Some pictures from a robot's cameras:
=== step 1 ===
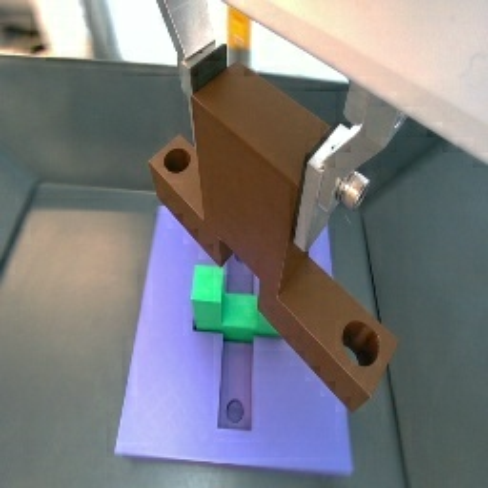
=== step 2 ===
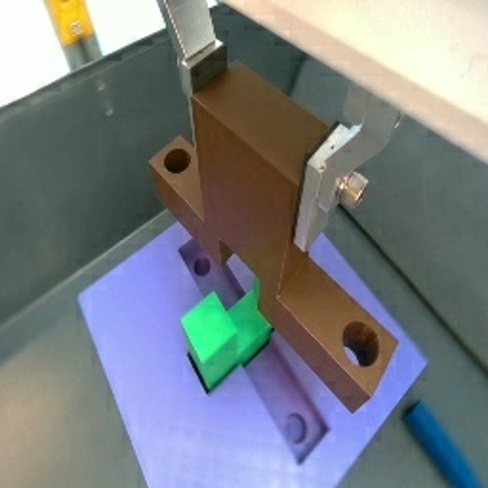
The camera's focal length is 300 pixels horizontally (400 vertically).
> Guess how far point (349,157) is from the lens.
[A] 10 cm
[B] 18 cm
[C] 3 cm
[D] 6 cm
A
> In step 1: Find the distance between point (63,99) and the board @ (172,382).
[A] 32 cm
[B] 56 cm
A
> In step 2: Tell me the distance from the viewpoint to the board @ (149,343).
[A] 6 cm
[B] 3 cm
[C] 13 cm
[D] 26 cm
D
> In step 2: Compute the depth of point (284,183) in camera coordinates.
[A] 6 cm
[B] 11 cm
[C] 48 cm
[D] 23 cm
B
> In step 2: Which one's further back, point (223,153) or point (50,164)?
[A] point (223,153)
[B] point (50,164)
B
